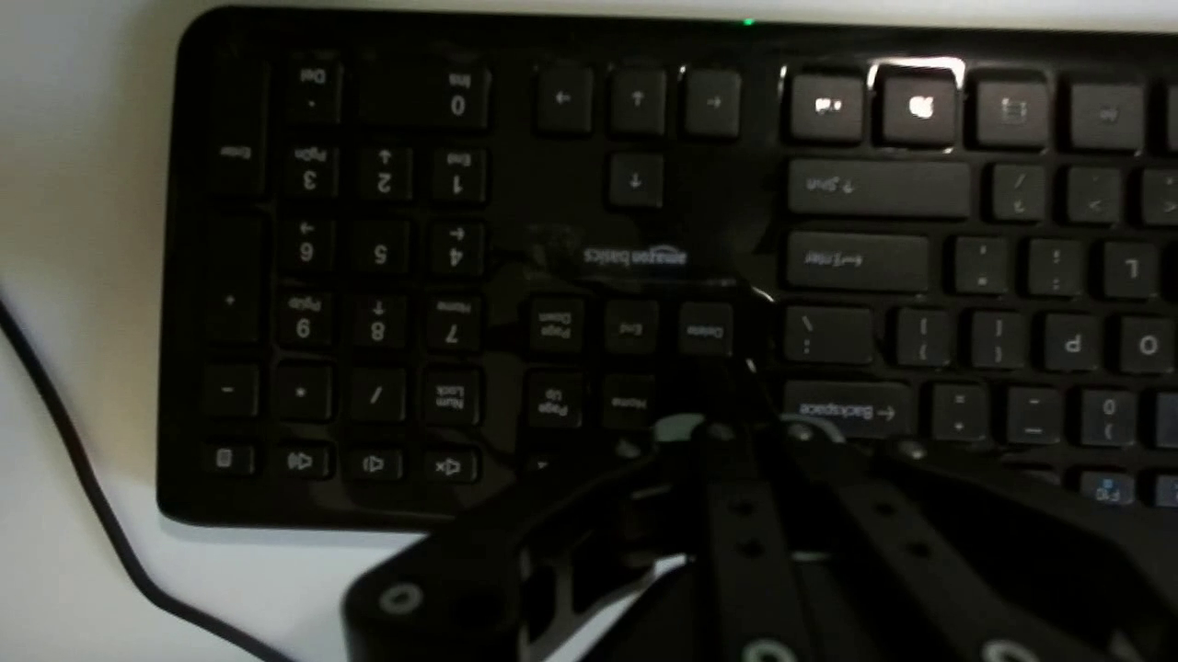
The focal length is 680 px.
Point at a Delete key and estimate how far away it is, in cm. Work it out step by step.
Pixel: (705, 329)
Edge pixels: (678, 328), (732, 330)
Size in pixels = √((732 − 678)² + (330 − 328)²) = 54 px
Real size ≈ 1.4 cm
Distance = focal length × real size ÷ size in pixels = 680 × 1.4 ÷ 54 = 17.6 cm
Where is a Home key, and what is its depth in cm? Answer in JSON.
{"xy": [629, 402], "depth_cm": 17.3}
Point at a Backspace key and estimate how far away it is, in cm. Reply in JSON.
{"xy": [846, 410], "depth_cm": 17.2}
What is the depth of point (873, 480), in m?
0.10
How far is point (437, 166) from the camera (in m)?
0.17
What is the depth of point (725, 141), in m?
0.17
